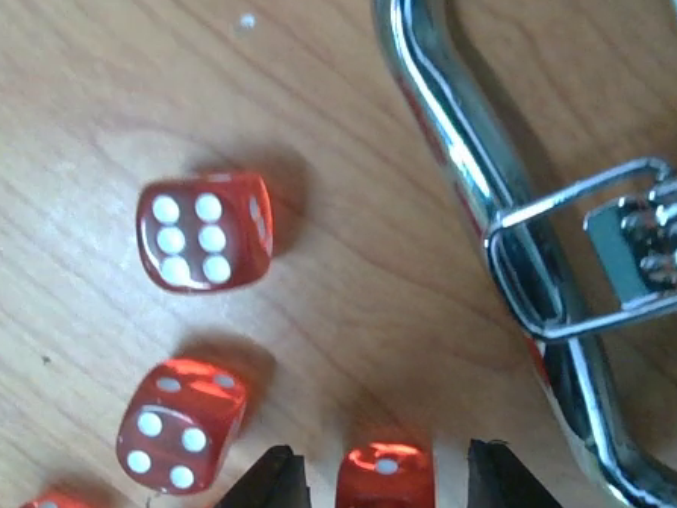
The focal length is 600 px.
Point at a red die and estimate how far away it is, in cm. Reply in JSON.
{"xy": [202, 228], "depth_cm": 8.0}
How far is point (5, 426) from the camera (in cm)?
10.7
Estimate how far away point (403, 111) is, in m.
0.091
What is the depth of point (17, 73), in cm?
9.2
